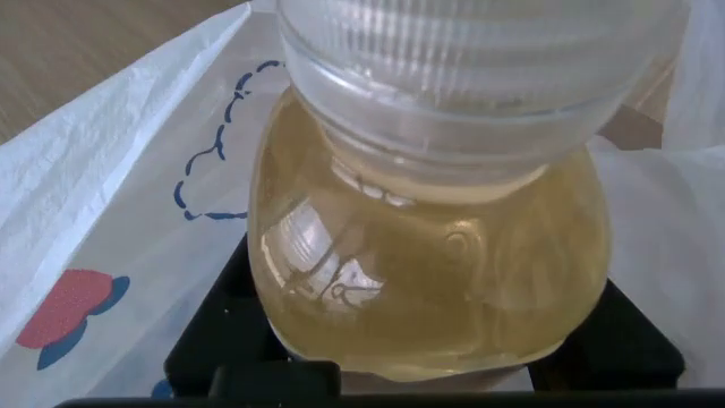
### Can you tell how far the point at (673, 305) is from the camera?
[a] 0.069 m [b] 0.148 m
[b] 0.148 m

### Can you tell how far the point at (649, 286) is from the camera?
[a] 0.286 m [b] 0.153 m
[b] 0.153 m

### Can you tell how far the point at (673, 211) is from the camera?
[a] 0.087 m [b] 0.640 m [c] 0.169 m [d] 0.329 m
[c] 0.169 m

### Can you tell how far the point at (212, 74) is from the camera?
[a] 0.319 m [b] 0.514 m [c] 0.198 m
[c] 0.198 m

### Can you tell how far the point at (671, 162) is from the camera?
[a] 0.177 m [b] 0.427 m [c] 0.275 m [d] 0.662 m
[a] 0.177 m

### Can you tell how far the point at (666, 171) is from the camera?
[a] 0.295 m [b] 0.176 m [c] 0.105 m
[b] 0.176 m

